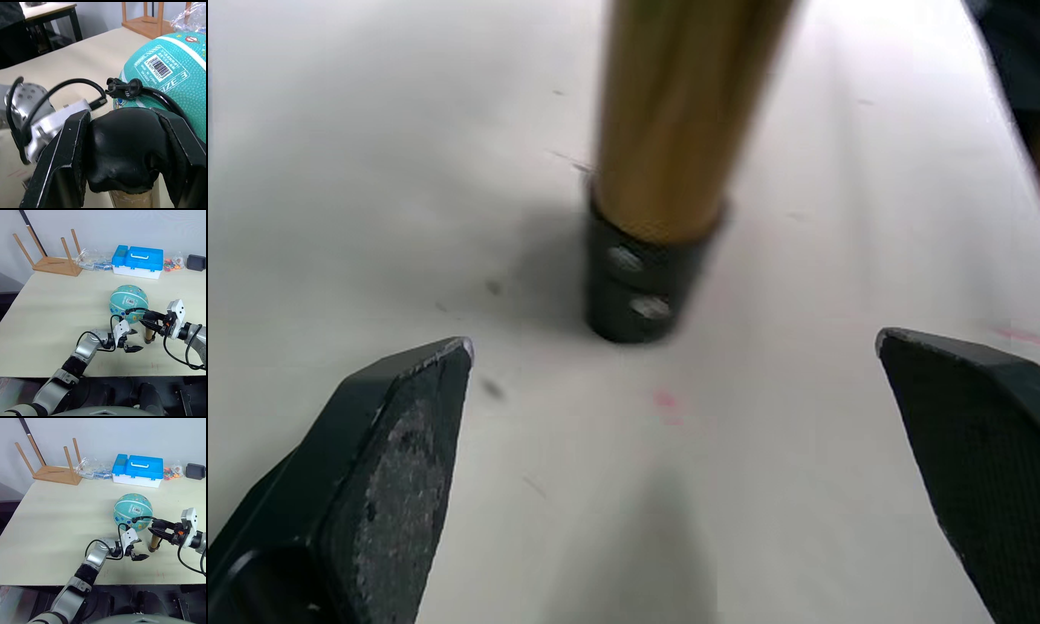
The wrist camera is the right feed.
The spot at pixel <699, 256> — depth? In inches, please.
5.2
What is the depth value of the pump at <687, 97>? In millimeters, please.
97
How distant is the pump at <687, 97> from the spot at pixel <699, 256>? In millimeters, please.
42
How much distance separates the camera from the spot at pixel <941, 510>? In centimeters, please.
8.5
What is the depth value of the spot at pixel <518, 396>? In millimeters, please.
138
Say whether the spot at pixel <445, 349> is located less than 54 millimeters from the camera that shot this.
no
